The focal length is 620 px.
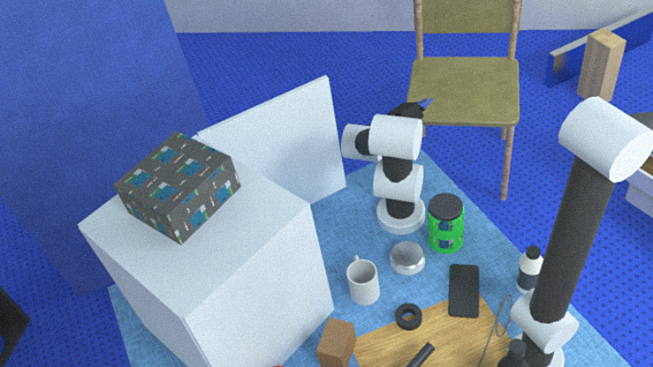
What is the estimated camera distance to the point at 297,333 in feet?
4.59

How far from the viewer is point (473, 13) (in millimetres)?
2499

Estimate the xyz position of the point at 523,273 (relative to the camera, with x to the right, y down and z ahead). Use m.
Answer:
(0.440, 0.200, 1.398)

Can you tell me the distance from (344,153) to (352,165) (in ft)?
4.18

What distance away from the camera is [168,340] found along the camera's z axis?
54.57 inches

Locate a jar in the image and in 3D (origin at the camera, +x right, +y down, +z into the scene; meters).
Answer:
(445, 223), at (0.279, 0.094, 1.460)

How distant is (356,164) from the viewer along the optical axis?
297.2cm

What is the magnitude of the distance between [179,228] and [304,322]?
1.328ft

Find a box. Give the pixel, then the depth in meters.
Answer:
[178, 186], 1.157 meters

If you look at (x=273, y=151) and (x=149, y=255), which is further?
(x=273, y=151)

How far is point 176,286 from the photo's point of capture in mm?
1112

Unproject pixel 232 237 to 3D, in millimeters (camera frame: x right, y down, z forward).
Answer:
(-177, 103, 1171)

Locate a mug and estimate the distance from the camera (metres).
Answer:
(363, 275), 1.510 metres

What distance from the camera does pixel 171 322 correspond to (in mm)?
1167

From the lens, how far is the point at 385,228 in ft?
5.29

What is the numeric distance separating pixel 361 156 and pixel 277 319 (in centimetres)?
56.2

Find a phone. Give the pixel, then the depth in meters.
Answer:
[463,291], 1.464 meters

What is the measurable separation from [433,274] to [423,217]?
16.5 cm

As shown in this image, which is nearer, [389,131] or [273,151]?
[389,131]

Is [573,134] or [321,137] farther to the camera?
[321,137]

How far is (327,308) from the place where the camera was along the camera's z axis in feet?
4.78
